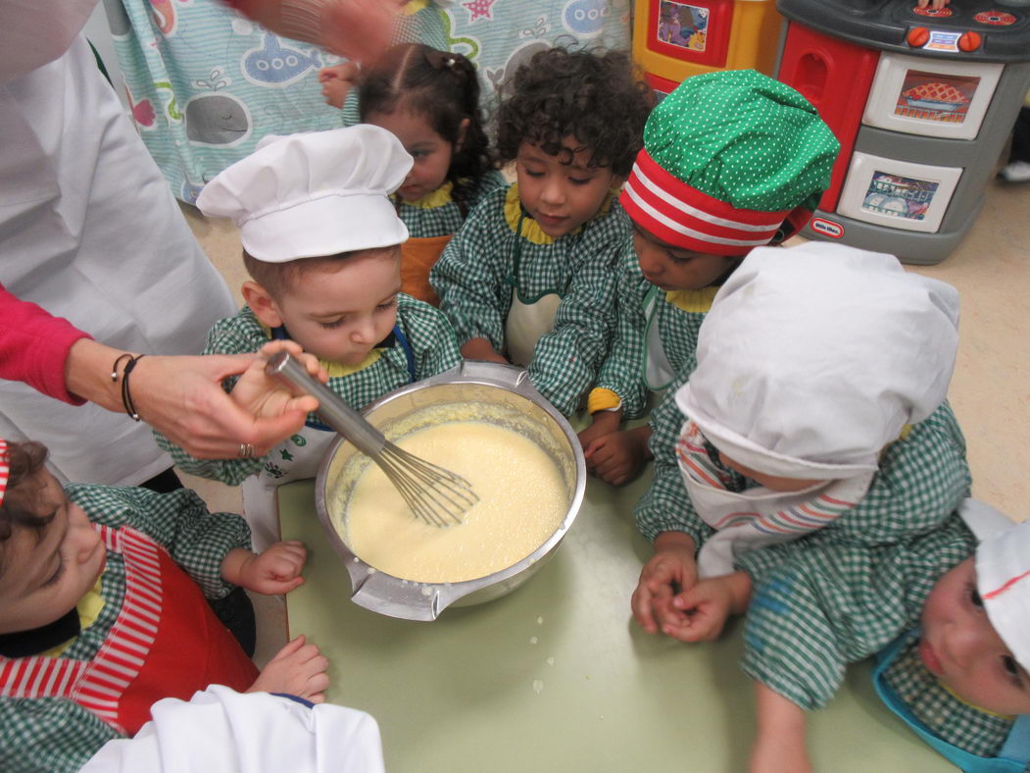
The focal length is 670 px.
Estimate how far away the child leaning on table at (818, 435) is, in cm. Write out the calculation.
Edges: (848, 246), (703, 640)
True span ≈ 37.3 cm
Span in the image = √((848 - 703)² + (640 - 246)²) = 420 px
Distance from the camera = focal length · true span / span in the image = 670 · 37.3 / 420 = 59.5 cm
